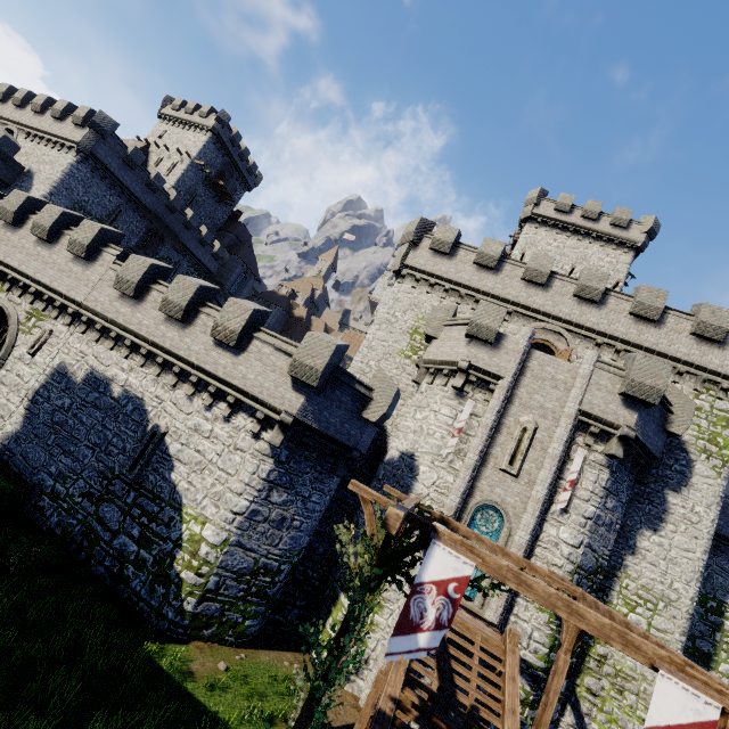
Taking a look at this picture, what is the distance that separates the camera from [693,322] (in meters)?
19.5

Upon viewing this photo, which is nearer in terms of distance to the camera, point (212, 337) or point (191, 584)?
point (191, 584)

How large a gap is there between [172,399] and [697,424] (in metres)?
25.1

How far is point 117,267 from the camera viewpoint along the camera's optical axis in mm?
17672

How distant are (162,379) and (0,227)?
14585 millimetres

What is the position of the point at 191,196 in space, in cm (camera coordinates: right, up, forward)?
(-2311, 2250, 4881)

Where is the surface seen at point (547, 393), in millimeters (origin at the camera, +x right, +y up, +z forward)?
(8385, -1332, 16719)

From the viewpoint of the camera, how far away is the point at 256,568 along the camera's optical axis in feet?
45.4

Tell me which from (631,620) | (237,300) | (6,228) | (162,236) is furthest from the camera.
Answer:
(162,236)

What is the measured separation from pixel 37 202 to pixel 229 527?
21.1 m

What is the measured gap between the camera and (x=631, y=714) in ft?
48.4

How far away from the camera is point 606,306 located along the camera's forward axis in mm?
20641

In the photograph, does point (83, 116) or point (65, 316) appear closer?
point (65, 316)

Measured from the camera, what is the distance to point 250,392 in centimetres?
1427

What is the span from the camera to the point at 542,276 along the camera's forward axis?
21.4m

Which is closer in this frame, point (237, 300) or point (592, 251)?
point (237, 300)

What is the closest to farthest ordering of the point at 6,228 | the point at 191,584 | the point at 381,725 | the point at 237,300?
the point at 381,725 → the point at 191,584 → the point at 237,300 → the point at 6,228

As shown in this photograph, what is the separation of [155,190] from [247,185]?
21180 millimetres

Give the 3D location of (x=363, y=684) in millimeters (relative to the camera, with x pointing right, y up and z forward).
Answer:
(-22, -12614, 14391)

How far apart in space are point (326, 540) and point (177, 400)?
31.3ft

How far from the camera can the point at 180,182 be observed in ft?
154

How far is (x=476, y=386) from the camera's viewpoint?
685 inches

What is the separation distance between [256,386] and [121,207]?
3393 centimetres
